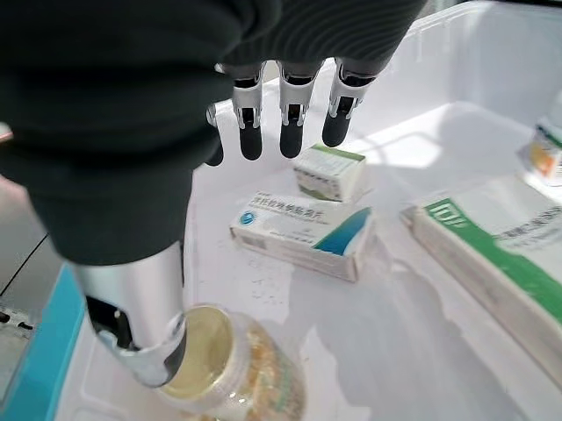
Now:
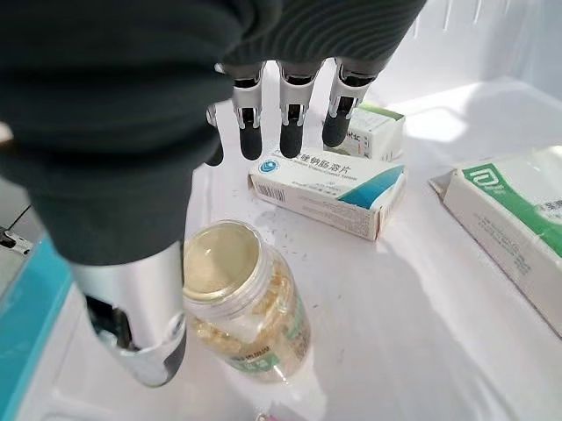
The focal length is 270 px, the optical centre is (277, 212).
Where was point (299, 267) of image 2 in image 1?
[287, 319]
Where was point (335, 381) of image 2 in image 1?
out of view
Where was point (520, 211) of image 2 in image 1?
[481, 244]
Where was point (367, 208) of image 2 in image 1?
[341, 254]
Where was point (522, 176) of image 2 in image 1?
[480, 207]
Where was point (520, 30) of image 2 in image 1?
[463, 61]
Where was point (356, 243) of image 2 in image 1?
[339, 286]
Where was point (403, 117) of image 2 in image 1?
[364, 158]
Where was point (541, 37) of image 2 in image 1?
[483, 65]
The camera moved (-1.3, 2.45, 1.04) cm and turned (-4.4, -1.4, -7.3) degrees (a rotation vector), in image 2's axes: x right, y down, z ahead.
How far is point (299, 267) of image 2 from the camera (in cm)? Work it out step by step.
Match in image 1: (287, 319)
Lens distortion: small
Corrected for the turn = (287, 319) rotated by (4.4, 1.4, 7.3) degrees = (281, 297)
Disparity in y = 297 − 267 = 30 px
Pixels from centre = 297 − 212 = 85 px
Depth = (focal length × move down − pixels from centre × move ahead) ÷ disparity = (270 × 2.45 − 85 × 1.04) ÷ 30 = (661.5 − 88.4) ÷ 30 = 573.1 ÷ 30 = 19.1 cm
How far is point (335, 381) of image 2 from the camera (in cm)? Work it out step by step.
Match in image 1: out of view, so can't triangulate
Estimated depth ≈ 14.8 cm
